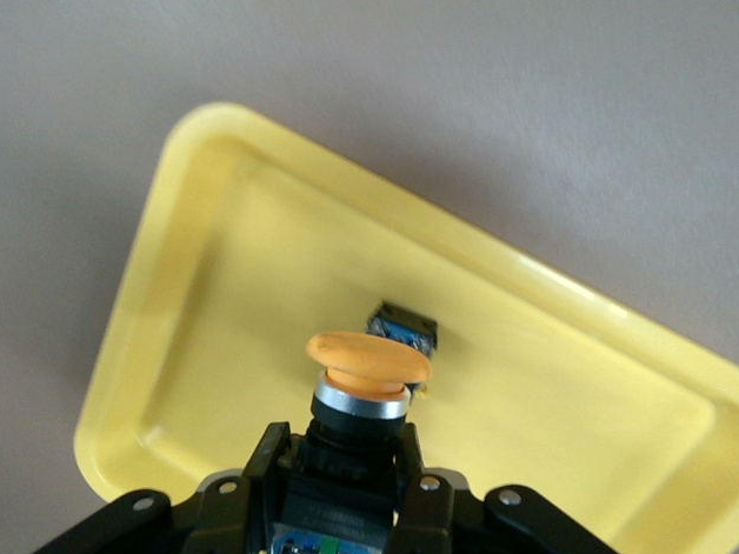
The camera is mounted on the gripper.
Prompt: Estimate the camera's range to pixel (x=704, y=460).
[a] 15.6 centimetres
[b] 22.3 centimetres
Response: [b]

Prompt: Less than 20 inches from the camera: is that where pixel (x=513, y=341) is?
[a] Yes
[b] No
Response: [a]

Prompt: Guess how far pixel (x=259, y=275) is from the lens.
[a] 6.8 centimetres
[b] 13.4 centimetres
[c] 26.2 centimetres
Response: [c]

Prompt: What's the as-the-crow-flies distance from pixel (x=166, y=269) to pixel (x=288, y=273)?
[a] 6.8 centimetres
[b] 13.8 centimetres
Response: [a]

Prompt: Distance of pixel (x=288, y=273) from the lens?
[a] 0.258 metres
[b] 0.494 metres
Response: [a]

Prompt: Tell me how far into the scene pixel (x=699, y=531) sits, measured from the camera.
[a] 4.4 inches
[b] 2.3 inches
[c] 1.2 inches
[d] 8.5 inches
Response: [d]

